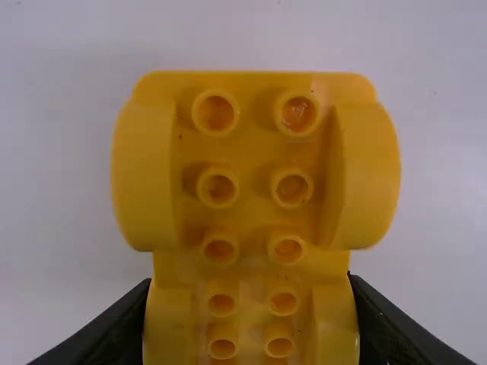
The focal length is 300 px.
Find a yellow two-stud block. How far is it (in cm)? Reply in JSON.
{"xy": [253, 176], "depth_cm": 6.9}
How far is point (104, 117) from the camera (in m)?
0.121
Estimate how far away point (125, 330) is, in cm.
6.9
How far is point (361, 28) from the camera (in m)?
0.117
